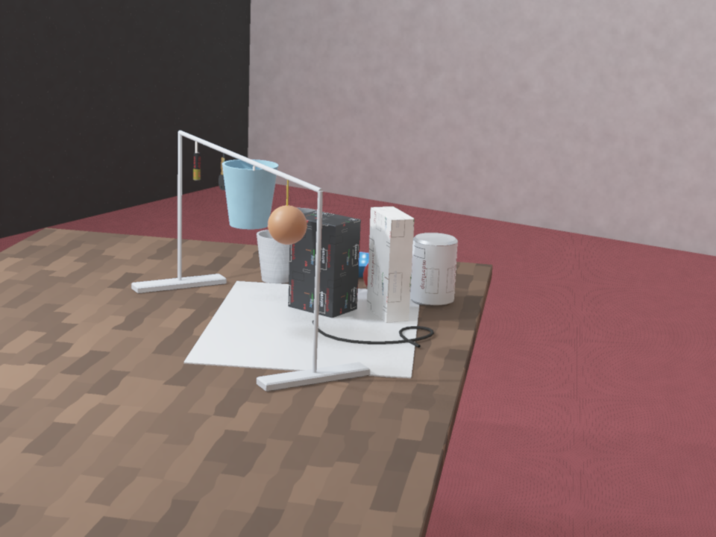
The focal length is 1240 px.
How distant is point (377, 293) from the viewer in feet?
6.53

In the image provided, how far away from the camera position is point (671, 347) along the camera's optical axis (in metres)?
3.97

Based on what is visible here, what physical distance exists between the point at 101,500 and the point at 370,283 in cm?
78.5

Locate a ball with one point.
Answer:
[287, 224]

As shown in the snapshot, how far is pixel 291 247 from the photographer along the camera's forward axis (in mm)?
1994

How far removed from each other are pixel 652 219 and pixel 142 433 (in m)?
4.10

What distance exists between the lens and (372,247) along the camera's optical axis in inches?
78.65

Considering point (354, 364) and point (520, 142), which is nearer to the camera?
point (354, 364)

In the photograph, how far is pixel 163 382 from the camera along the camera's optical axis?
65.69 inches

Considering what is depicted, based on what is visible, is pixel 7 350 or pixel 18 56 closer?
pixel 7 350

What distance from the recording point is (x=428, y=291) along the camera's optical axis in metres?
2.05

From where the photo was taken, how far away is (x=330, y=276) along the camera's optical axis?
6.423 feet

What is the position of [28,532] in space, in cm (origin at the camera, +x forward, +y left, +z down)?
(124.6, 33.1, 26.5)

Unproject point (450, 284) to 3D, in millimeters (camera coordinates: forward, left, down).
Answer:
(2054, -152, 27)

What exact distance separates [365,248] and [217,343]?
3.24 metres

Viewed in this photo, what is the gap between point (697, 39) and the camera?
16.521 feet

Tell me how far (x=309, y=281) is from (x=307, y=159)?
13.780 feet

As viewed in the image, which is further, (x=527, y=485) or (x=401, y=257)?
(x=527, y=485)
